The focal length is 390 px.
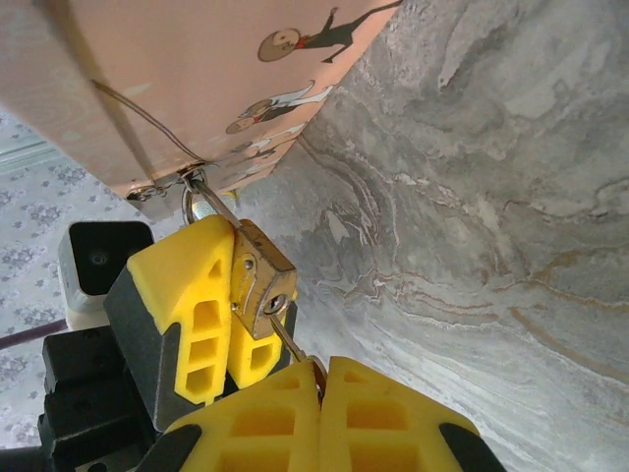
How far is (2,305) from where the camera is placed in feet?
2.131

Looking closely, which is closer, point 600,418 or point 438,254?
point 600,418

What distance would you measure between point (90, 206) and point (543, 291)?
0.791m

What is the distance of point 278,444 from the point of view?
59 mm

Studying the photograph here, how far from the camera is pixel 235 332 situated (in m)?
0.140

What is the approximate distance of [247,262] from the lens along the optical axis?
0.125 meters

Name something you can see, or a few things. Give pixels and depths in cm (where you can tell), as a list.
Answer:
- key (293, 343)
- padlock (258, 270): 12.0 cm
- table (472, 197): 9.7 cm

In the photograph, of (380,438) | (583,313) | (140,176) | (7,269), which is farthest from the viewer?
(7,269)

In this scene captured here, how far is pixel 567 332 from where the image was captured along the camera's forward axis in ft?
0.283

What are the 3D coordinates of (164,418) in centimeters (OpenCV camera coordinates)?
(-5.0, 6.0, 12.6)

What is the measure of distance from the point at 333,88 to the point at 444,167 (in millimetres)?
56

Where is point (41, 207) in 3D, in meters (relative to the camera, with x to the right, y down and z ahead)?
(-0.503, -0.052, 0.697)

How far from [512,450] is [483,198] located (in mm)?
92

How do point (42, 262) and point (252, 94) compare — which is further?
point (42, 262)

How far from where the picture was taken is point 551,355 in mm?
93

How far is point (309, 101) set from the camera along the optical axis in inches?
5.44

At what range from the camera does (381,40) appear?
10.4cm

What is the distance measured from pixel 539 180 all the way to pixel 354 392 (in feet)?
0.185
